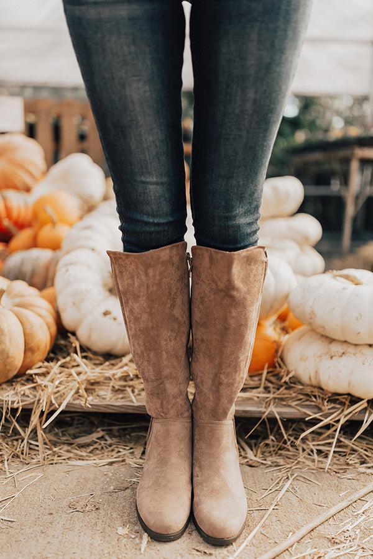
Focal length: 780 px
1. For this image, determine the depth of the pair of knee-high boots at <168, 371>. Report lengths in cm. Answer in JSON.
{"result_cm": 119.5}
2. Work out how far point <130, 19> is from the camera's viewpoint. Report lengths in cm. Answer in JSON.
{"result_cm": 102.2}
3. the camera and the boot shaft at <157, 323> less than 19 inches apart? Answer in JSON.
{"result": false}
